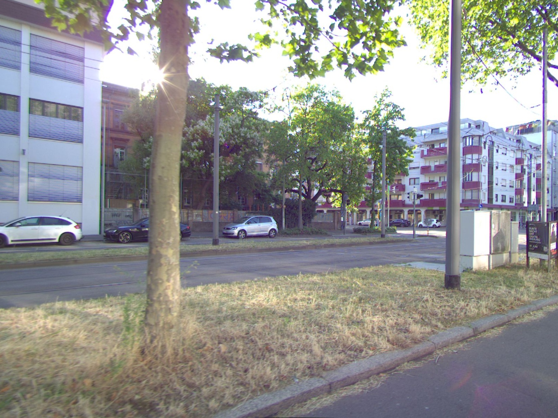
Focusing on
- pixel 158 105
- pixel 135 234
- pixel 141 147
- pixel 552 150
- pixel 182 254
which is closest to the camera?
pixel 158 105

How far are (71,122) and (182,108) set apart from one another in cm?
2385

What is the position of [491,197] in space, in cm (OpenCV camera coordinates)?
(3734, -197, 5839)

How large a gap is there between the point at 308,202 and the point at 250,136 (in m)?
9.81

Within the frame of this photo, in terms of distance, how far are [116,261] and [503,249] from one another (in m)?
11.5

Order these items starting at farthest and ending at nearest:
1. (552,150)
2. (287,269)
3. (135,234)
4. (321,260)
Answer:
(552,150) → (135,234) → (321,260) → (287,269)

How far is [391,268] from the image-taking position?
8.31 m

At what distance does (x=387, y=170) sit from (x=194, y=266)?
1010 inches

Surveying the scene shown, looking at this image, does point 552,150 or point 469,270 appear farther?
point 552,150

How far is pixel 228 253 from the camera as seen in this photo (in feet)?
42.5

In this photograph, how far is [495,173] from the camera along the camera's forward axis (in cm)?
5906

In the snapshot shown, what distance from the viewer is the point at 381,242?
18.5m

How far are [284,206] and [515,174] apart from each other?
179ft

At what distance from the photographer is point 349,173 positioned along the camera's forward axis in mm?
31899

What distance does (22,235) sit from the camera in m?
16.7

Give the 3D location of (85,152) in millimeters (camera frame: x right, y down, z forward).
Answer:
(-12478, -3527, 22980)

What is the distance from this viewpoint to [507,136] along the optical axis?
67.0 metres

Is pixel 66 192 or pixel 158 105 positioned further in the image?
pixel 66 192

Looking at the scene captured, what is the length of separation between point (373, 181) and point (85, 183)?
78.1 feet

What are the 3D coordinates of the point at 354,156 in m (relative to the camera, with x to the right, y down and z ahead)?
(6.91, -4.57, 30.90)

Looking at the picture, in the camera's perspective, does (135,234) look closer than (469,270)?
No

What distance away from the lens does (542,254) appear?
8.14m

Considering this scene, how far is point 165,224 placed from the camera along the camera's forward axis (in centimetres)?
296
